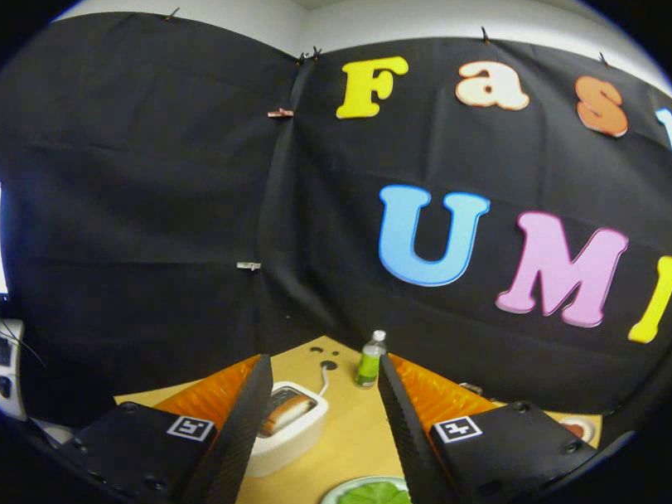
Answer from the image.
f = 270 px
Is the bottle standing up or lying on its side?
The bottle is standing upright.

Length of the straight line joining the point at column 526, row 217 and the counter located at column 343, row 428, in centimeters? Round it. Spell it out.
Seventy-six centimetres.

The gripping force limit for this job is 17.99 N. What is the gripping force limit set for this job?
17.99 N

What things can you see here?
I can see a gripper, a tabletop, a bottle, a white container, a plate with a green pattern, black cloth, clips and large colourful letters.

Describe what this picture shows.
A two-fingered gripper with orange inner parts reaches toward a tan table holding a bottle, a white container and a green-patterned plate, with big colourful letters on a black cloth behind it.

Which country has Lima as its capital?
Peru

